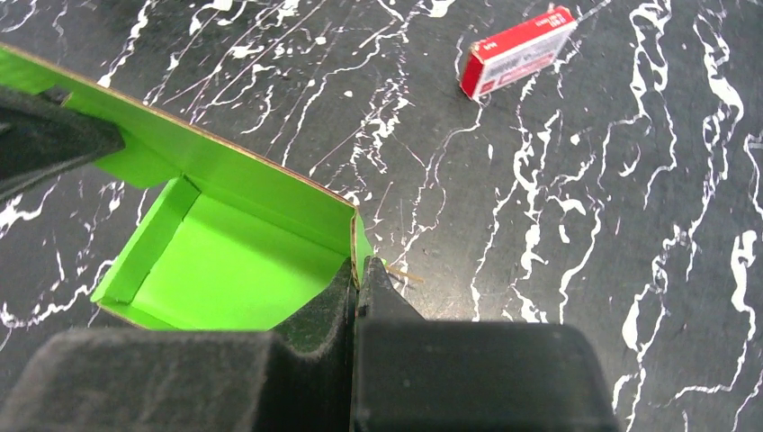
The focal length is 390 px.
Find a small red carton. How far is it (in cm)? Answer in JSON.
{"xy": [515, 53], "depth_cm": 23.7}
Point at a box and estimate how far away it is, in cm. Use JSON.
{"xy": [247, 236], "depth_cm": 22.5}
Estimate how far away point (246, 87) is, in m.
0.263
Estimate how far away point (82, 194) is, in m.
0.237
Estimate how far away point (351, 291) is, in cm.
10.7
